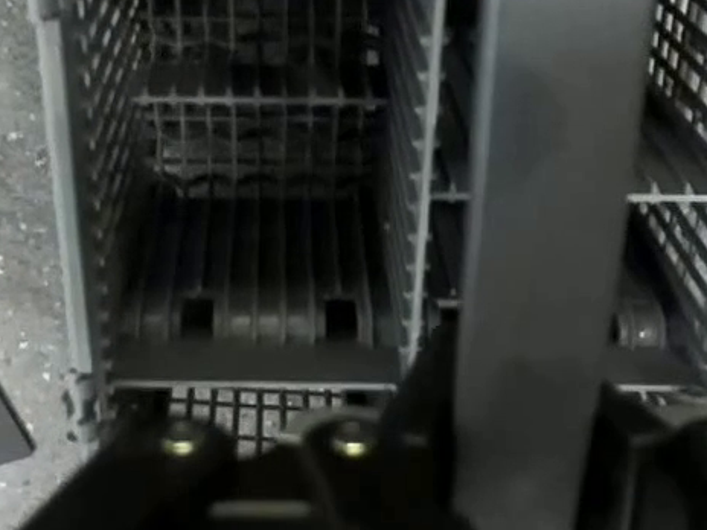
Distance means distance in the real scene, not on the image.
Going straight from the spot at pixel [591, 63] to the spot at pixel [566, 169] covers 13 mm.
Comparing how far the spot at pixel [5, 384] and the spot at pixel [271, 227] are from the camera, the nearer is the spot at pixel [271, 227].
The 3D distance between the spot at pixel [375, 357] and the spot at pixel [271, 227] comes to 68 mm.
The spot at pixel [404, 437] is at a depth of 133 mm.
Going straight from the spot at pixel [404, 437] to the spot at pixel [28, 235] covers 254 mm.
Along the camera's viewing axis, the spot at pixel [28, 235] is 359 mm out.
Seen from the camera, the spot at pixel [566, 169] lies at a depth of 132 mm.
